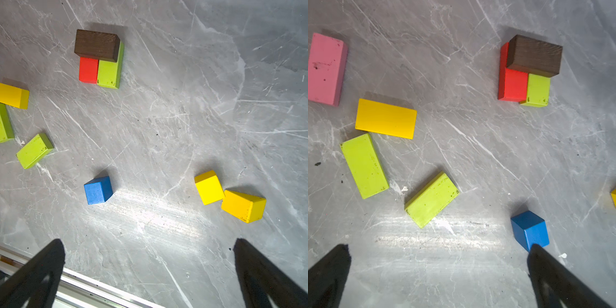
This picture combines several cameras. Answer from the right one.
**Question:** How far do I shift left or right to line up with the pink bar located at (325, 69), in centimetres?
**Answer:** 10.9 to the left

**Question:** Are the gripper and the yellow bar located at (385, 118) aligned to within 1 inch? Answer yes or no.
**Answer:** no

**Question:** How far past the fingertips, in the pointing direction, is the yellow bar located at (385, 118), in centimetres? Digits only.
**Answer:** 12.7

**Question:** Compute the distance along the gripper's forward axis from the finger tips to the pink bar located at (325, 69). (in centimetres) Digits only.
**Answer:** 13.5

